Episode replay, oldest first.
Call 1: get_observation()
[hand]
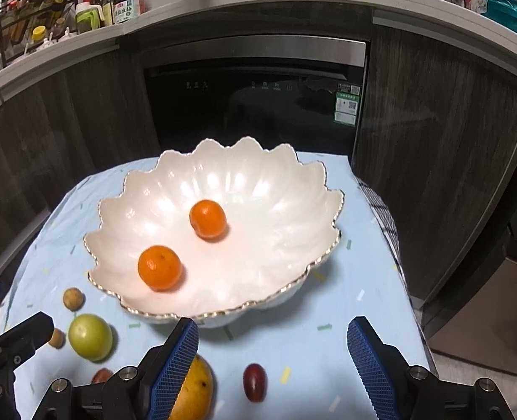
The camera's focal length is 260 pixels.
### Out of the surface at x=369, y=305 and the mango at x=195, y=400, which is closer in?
mango at x=195, y=400

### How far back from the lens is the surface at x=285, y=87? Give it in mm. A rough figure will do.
485

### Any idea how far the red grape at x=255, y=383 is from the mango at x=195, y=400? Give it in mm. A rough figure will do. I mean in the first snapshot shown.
49

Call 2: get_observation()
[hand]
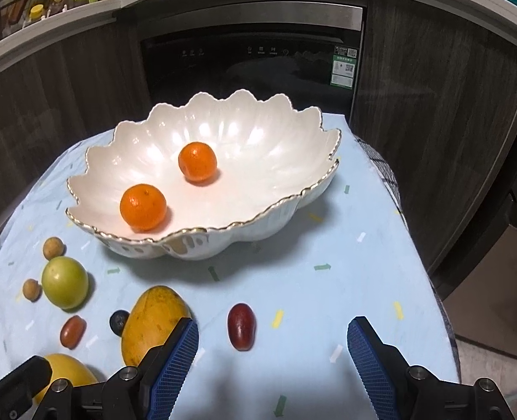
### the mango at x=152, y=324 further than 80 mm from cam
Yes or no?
Yes.

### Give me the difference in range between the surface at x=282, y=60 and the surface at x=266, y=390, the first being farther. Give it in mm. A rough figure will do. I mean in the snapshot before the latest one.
277

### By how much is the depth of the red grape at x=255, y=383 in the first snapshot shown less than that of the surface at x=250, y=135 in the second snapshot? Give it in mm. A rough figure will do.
170

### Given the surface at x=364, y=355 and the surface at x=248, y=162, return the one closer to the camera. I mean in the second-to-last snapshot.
surface at x=364, y=355

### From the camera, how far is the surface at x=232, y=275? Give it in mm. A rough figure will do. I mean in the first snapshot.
261

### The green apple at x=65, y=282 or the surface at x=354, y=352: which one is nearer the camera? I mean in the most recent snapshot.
surface at x=354, y=352

